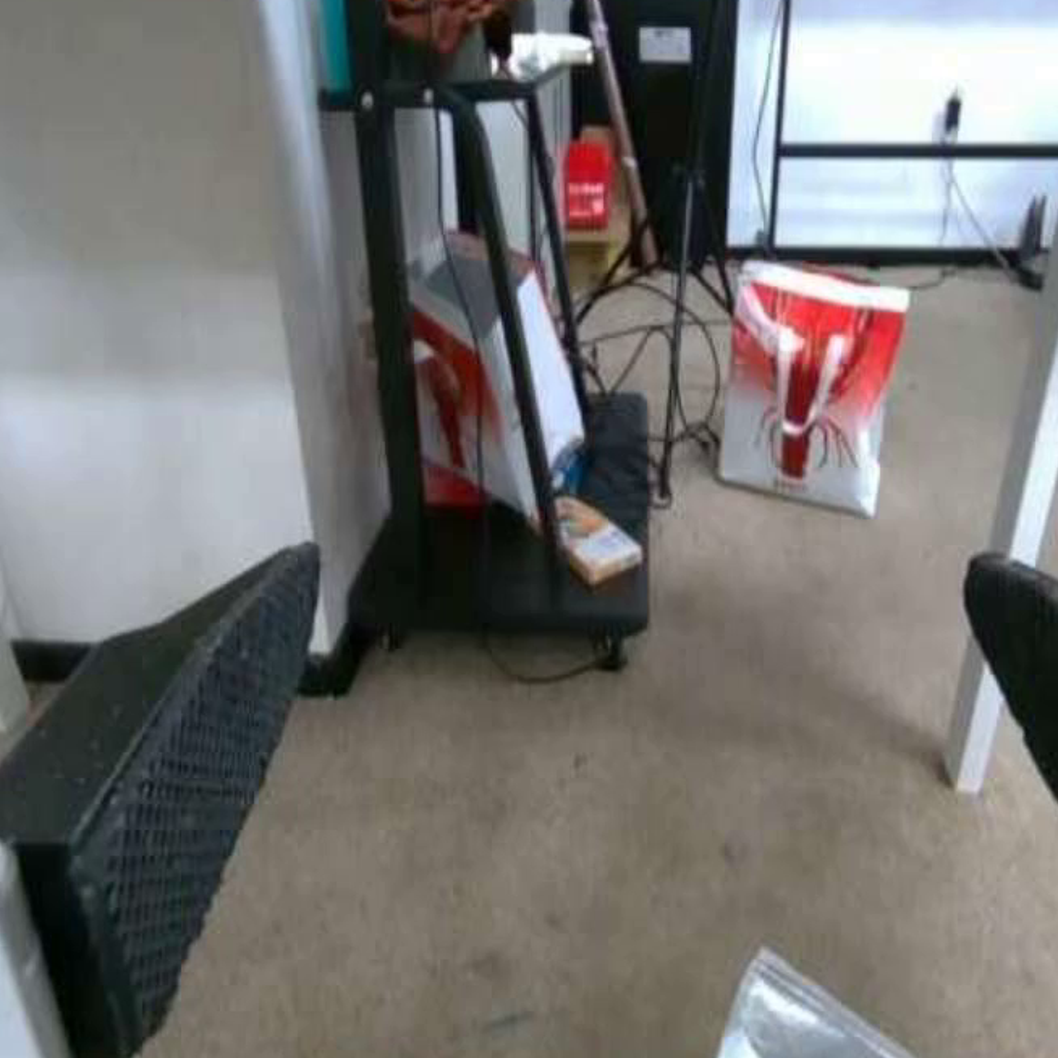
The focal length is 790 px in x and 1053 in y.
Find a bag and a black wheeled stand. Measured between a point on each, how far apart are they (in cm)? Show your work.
Bag: at (814, 335), depth: about 138.4 cm
Black wheeled stand: at (469, 570), depth: about 117.0 cm
Gap across the image: about 65.0 cm
Depth gap = 138.4 - 117.0 = 21.4 cm
Total distance = sqrt(gap across the image^2 + depth gap^2) = sqrt(65.0^2 + 21.4^2) = 68.4 cm
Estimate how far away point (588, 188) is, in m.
2.433
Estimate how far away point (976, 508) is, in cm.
148.2
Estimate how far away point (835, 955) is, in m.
0.784
